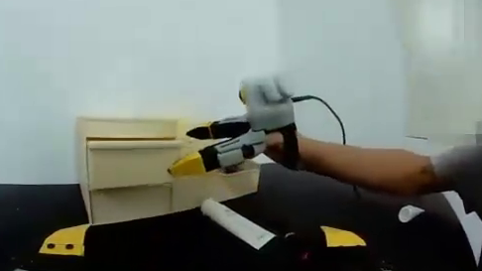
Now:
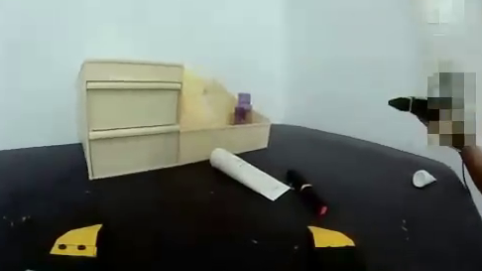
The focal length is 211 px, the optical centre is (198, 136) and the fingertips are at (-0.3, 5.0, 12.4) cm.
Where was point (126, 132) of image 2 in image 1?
[123, 185]
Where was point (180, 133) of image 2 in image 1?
[173, 185]
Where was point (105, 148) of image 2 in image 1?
[104, 197]
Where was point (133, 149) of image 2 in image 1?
[129, 198]
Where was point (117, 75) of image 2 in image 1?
[113, 133]
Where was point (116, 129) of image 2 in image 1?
[115, 184]
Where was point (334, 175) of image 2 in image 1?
[319, 218]
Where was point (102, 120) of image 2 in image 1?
[101, 174]
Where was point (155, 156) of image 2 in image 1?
[149, 205]
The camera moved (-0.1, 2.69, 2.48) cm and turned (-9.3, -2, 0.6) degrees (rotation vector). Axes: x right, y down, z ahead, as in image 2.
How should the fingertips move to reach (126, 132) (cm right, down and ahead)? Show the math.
Same point in image 1: (123, 185)
Lens distortion: too large to triangulate
Depth by eye ≈ 25.3 cm
Right of the camera ≈ -9.0 cm
Down from the camera ≈ -0.5 cm
Offset = (right, down, depth) - fingertips = (-9.0, -0.5, 25.3) - (-0.3, 5.0, 12.4) = (-8.7, -5.5, 12.9) cm
Between the fingers? no
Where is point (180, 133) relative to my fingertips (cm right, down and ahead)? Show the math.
Same point in image 1: (173, 185)
Lens distortion: too large to triangulate
Depth by eye ≈ 30.2 cm
Right of the camera = (x - centre x) · depth / focal length = (180 - 198) · 30.2 / 211 = -2.6 cm
Down from the camera = (y - centre y) · depth / focal length = (133 - 136) · 30.2 / 211 = -0.4 cm
Offset = (right, down, depth) - fingertips = (-2.6, -0.4, 30.2) - (-0.3, 5.0, 12.4) = (-2.3, -5.4, 17.8) cm
Between the fingers? no
